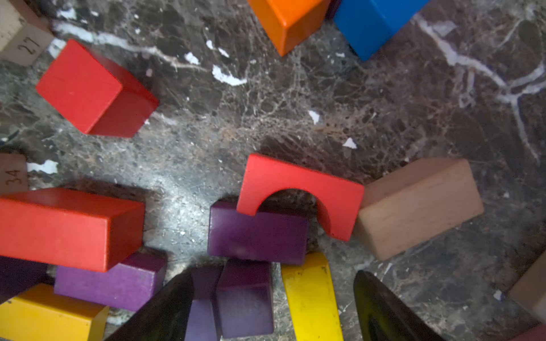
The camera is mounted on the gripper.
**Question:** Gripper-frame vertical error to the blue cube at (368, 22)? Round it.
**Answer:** The gripper should go 0.11 m up.

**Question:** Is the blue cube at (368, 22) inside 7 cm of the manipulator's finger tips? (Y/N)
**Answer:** N

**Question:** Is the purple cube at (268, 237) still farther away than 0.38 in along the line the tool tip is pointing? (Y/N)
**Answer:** Y

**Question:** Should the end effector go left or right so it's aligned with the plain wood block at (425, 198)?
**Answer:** I'd say right.

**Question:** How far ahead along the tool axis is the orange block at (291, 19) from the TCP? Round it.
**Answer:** It's 0.05 m.

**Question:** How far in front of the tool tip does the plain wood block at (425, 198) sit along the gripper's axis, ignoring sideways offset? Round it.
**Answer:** Around 0.02 m forward.

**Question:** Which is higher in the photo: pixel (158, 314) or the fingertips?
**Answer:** The fingertips are higher in the photo.

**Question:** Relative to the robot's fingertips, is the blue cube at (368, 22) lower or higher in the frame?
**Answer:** The blue cube at (368, 22) is higher in the frame.

